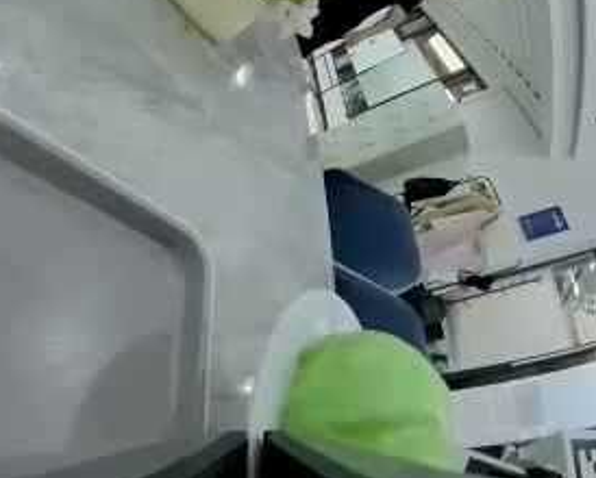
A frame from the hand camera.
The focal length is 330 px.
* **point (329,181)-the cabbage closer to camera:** the cabbage
